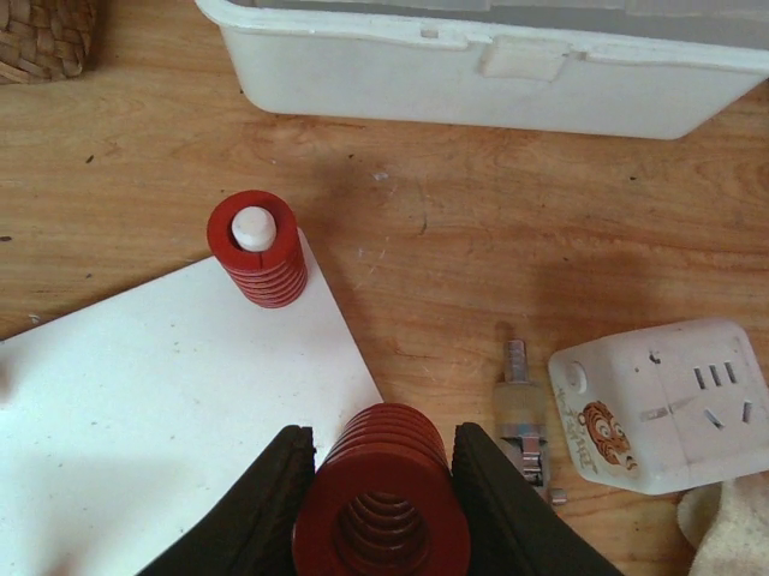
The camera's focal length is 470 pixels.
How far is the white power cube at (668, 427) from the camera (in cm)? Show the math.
Real size: about 5.7 cm
Opposite edges: (646, 328), (682, 490)
Apparent size = sqrt((682 - 646)^2 + (490 - 328)^2) = 166 px
Depth = focal length * real size / apparent size = 470 * 5.7 / 166 = 16.1 cm
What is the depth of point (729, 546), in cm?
17.9
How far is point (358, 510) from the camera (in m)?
0.10
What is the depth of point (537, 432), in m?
0.19
